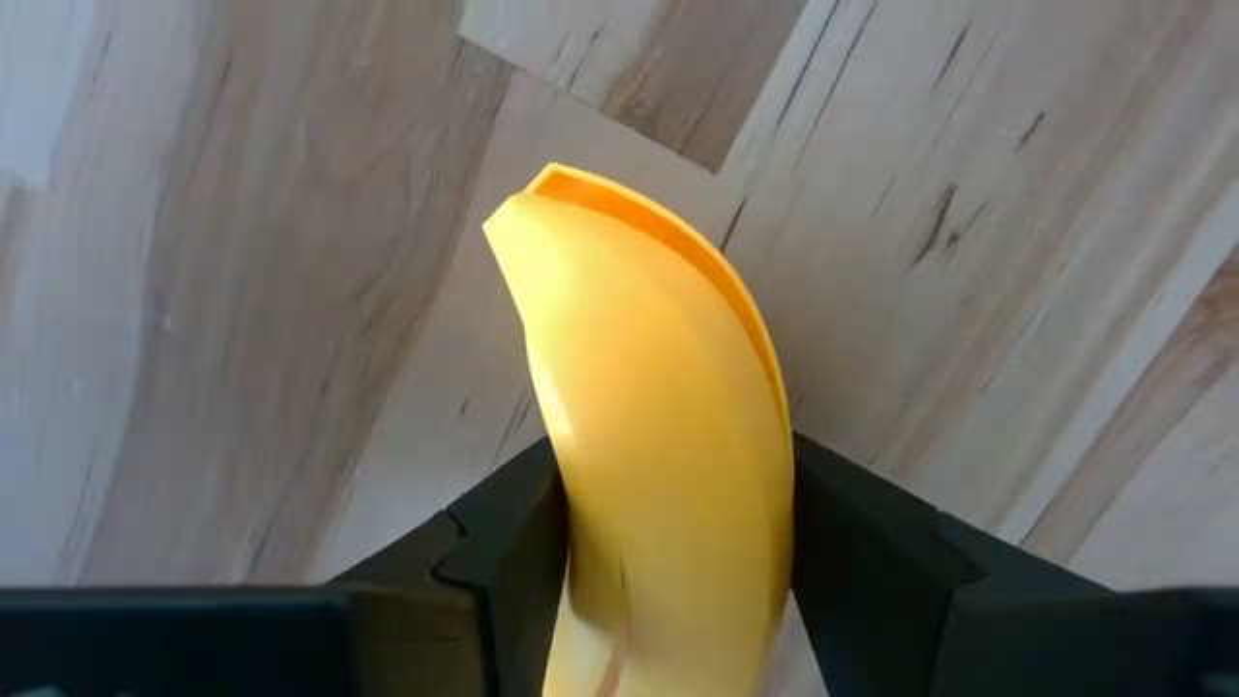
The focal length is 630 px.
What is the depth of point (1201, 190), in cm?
10.5
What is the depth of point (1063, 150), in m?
0.101
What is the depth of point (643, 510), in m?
0.081
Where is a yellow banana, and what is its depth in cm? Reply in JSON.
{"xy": [661, 426], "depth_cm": 7.9}
